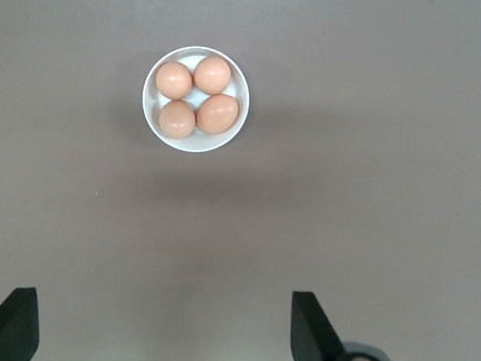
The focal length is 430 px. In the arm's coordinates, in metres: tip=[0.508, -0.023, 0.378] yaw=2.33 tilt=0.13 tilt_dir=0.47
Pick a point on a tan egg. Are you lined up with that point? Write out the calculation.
Tan egg: at (218, 113)
Going straight down, the gripper lands at: (195, 124)
Error right in the picture ≈ 0.027 m
Error up in the picture ≈ 0.012 m
Picture right, in the arm's axes = (cos(yaw), sin(yaw)) = (cos(2.33), sin(2.33)) = (-0.688, 0.725)
Picture up, in the arm's axes = (-sin(yaw), cos(yaw)) = (-0.725, -0.688)
Move = error right × picture right + error up × picture up = 0.027 × (-0.688, 0.725) + 0.012 × (-0.725, -0.688) = (-0.027, 0.011) m
Target = tip + move = (0.508, -0.023) + (-0.027, 0.011) = (0.481, -0.012) m
Length of the move = √((-0.027)² + 0.011²) = 0.029 m
Lined up (within 0.02 m)? 0.029 ≥ 0.02, so no
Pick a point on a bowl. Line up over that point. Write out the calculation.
Bowl: at (200, 141)
Going straight down, the gripper lands at: (195, 124)
Error right in the picture ≈ 0.006 m
Error up in the picture ≈ -0.022 m
Picture right, in the arm's axes = (cos(yaw), sin(yaw)) = (cos(2.33), sin(2.33)) = (-0.688, 0.725)
Picture up, in the arm's axes = (-sin(yaw), cos(yaw)) = (-0.725, -0.688)
Move = error right × picture right + error up × picture up = 0.006 × (-0.688, 0.725) + (-0.022) × (-0.725, -0.688) = (0.012, 0.019) m
Target = tip + move = (0.508, -0.023) + (0.012, 0.019) = (0.520, -0.004) m
Length of the move = √(0.012² + 0.019²) = 0.022 m
Lined up before moving (within 0.02 m)? 0.022 ≥ 0.02, so no
